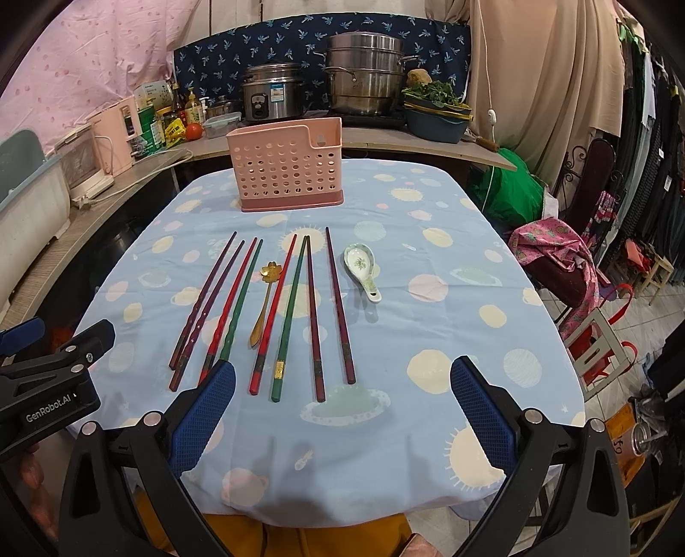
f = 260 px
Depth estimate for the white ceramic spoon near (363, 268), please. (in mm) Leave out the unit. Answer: 328
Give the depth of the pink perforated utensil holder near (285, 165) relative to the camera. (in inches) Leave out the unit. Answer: 15.2
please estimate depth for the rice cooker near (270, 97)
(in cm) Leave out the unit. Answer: 77.5
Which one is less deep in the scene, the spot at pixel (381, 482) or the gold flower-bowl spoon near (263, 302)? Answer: spot at pixel (381, 482)
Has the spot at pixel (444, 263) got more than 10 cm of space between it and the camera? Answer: yes
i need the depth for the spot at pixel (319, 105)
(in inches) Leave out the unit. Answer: 42.3
